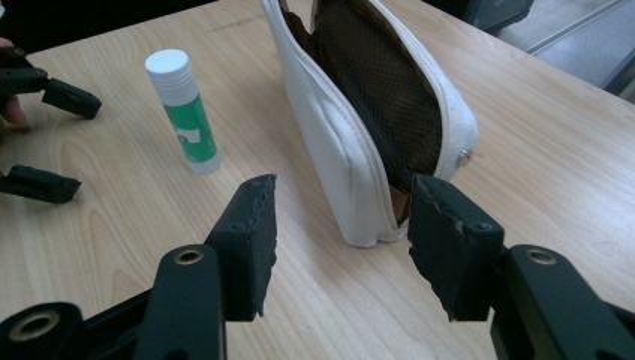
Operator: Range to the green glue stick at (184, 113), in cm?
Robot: 21.5 centimetres
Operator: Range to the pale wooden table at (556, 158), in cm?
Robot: 28.0 centimetres
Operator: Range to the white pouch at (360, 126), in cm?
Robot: 16.1 centimetres
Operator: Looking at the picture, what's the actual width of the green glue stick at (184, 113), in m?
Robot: 0.023 metres
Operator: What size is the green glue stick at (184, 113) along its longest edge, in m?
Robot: 0.097 metres
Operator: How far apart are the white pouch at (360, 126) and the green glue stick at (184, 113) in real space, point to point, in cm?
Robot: 12.2 centimetres
